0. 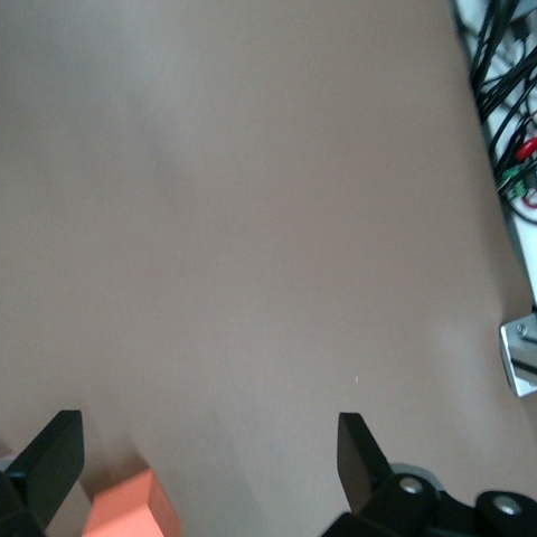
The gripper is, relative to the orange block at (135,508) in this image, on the right.
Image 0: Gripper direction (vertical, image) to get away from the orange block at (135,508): up.
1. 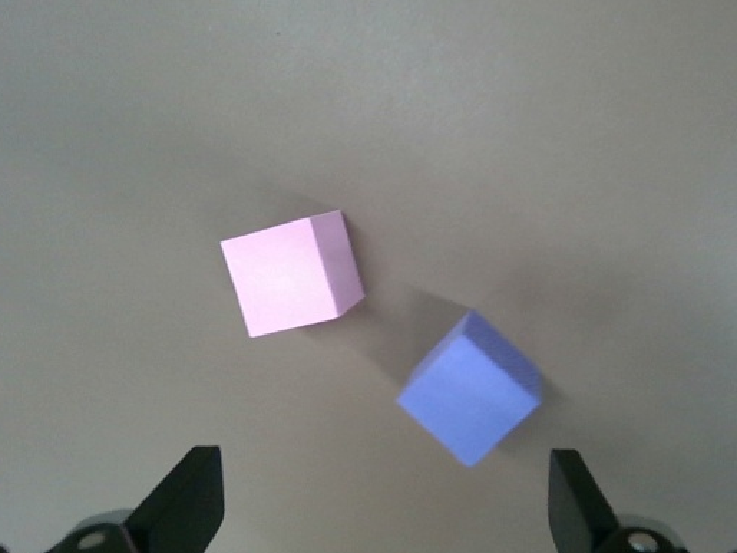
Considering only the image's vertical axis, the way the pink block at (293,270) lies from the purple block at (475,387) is up.
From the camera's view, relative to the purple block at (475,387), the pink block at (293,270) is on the left.
